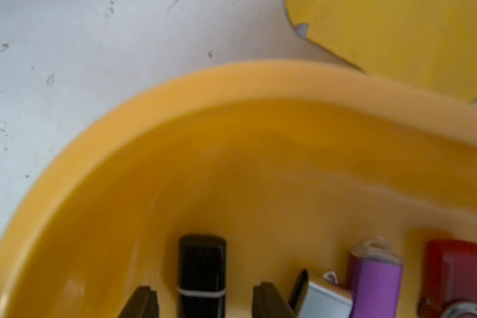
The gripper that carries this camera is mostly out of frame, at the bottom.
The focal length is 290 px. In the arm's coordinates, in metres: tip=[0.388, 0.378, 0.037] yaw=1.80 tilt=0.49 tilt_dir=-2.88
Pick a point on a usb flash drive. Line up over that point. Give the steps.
Usb flash drive: pixel (202, 268)
Where the gripper would land: (204, 297)
Gap right in the picture ≈ 0.000 m
Gap up in the picture ≈ 0.008 m
Picture right, in the arm's axes = (cos(yaw), sin(yaw)) = (cos(1.80), sin(1.80)) = (-0.227, 0.974)
Picture up, in the arm's axes = (-sin(yaw), cos(yaw)) = (-0.974, -0.227)
Move = gap right × picture right + gap up × picture up = 0.000 × (-0.227, 0.974) + 0.008 × (-0.974, -0.227) = (-0.008, -0.002) m
Goal = tip + move = (0.388, 0.378) + (-0.008, -0.002) = (0.380, 0.376) m
Length of the move = √((-0.008)² + (-0.002)²) = 0.008 m
Lined up already (within 0.02 m)? 0.008 < 0.02, so yes
